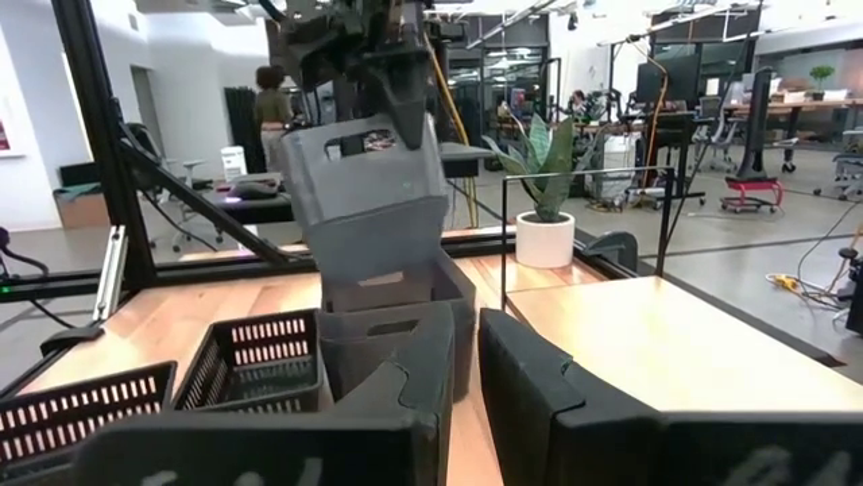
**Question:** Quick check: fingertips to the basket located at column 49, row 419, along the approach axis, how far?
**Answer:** 19.3 cm

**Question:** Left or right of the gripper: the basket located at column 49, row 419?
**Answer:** left

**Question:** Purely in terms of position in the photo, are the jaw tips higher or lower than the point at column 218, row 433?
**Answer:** higher

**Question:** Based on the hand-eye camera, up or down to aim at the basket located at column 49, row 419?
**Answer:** down

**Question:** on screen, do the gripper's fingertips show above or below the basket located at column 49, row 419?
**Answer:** above

